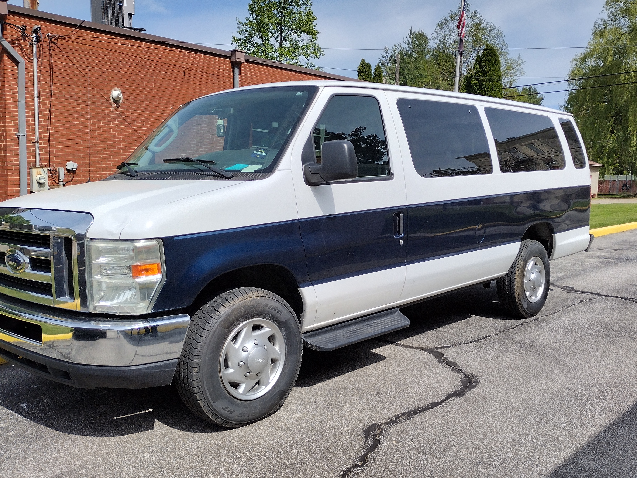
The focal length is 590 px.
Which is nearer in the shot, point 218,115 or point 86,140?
point 218,115

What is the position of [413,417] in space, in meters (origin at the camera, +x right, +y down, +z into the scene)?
(0.63, 1.17, 3.84)

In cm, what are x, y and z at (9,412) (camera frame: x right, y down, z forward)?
(-205, 116, 406)

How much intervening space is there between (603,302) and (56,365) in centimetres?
619

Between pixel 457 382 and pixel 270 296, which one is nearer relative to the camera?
pixel 270 296

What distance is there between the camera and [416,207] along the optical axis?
4678mm

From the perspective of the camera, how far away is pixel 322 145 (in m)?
3.95

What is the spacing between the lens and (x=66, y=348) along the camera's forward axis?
330 cm

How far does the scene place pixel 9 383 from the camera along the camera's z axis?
15.2 feet

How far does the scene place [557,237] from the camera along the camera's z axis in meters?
6.62

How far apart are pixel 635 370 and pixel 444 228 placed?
1931 millimetres

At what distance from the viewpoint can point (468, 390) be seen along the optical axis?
14.1 ft

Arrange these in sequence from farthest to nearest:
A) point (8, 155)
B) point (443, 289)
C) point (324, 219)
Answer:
1. point (8, 155)
2. point (443, 289)
3. point (324, 219)

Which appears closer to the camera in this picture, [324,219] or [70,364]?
[70,364]

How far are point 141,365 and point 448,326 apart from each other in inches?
142

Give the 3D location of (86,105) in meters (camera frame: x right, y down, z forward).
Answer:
(-4.35, -2.50, 11.35)

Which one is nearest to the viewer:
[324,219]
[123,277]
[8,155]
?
[123,277]

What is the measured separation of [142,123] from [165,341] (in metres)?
9.85

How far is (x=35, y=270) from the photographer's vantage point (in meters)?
3.58

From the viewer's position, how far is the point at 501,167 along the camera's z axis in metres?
5.69

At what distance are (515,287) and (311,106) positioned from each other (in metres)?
3.17

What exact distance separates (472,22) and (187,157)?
5865 centimetres

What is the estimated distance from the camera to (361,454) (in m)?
3.37
